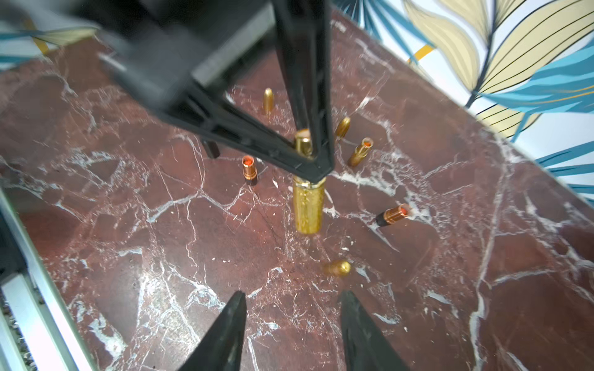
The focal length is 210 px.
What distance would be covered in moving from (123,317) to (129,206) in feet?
0.45

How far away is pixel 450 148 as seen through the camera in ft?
1.32

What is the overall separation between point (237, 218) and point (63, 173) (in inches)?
10.65

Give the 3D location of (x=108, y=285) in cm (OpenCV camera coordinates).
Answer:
(-23.8, 12.4, 27.0)

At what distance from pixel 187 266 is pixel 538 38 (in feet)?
2.12

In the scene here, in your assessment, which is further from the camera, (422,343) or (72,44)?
(72,44)

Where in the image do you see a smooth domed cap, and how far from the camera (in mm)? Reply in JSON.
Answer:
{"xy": [337, 266], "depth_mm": 247}

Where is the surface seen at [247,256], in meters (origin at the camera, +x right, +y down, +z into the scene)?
(-0.063, 0.098, 0.299)

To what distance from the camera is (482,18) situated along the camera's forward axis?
377mm

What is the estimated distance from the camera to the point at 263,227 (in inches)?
12.42

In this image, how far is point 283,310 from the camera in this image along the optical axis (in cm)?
27.9

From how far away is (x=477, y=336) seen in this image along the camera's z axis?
0.955 ft

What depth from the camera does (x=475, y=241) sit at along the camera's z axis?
0.34 metres

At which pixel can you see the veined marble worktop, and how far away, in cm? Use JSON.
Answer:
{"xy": [161, 225], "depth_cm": 30.2}

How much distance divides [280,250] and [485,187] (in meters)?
0.39

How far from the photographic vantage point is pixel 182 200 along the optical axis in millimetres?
318

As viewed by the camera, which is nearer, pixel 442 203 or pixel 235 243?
pixel 235 243

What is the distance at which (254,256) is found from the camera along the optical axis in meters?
0.30

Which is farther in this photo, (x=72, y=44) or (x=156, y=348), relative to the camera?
(x=72, y=44)
